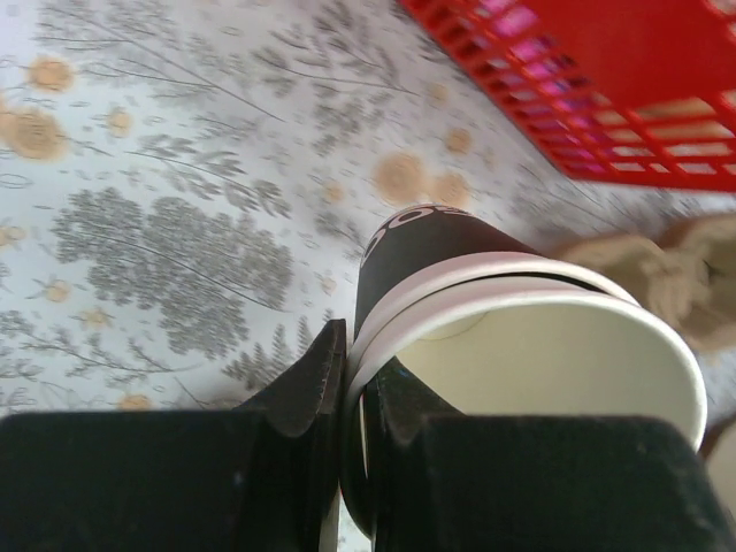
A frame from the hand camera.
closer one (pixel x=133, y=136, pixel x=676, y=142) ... pixel x=676, y=142
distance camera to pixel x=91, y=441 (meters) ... 0.032
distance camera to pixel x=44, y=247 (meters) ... 0.287
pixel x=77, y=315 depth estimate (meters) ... 0.297
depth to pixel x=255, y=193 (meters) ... 0.313
